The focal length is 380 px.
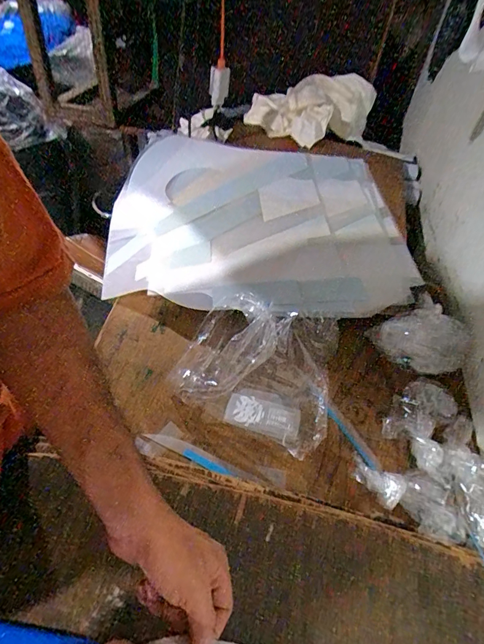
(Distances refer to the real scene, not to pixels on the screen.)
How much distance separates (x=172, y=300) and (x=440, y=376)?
0.45 meters

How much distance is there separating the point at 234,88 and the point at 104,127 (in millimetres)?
476

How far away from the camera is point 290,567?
41.3cm

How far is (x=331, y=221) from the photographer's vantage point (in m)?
0.78

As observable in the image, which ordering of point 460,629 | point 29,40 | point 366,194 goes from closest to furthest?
point 460,629 < point 366,194 < point 29,40

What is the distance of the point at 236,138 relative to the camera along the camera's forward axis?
1.07 meters

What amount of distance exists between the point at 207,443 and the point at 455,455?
335 millimetres

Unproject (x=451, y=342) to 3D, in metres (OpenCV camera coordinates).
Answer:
(0.330, 0.033, 0.604)

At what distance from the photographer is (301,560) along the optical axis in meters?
0.42

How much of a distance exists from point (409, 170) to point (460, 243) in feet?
1.07

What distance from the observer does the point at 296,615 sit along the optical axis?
0.39 metres

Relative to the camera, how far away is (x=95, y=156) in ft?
4.42

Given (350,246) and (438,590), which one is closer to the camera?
(438,590)

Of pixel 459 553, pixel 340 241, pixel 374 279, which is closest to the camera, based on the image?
pixel 459 553

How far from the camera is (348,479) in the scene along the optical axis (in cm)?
49.9

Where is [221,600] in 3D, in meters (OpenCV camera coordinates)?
(-0.018, 0.240, 0.329)

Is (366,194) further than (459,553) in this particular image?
Yes

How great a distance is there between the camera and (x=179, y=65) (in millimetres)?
951

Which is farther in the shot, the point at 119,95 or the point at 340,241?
the point at 119,95

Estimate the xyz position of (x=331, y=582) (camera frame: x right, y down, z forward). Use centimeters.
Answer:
(9.6, 27.8, 40.7)

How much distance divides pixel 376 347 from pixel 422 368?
7.7cm

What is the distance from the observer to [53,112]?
122.3 cm

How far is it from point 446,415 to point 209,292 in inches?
16.03
